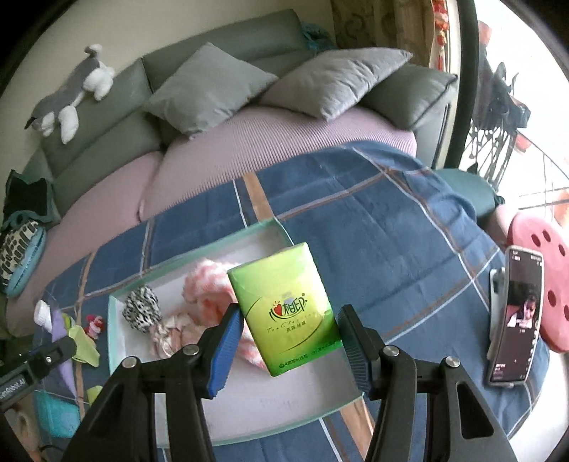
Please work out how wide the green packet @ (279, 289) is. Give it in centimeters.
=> 4.4 centimeters
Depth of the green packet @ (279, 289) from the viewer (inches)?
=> 4.3 inches
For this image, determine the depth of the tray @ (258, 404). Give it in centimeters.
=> 17.9 centimeters
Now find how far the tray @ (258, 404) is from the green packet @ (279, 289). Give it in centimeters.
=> 15.6 centimeters
